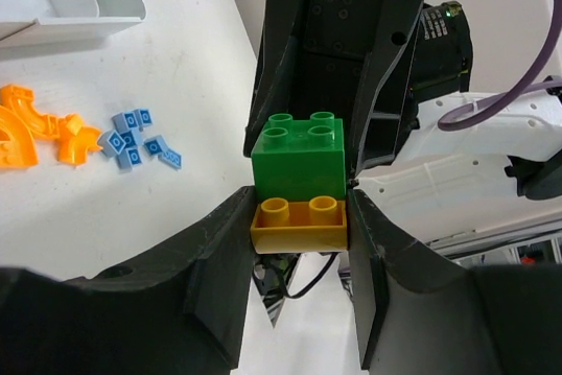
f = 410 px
### If a hand at the photo's centre retreats from the tiny blue lego located at (111, 140), does it go right or left?
Right

### Turn this photo 90° to the right: does the tiny blue lego located at (111, 140) end up below or above the green brick located at (297, 155)?
Above

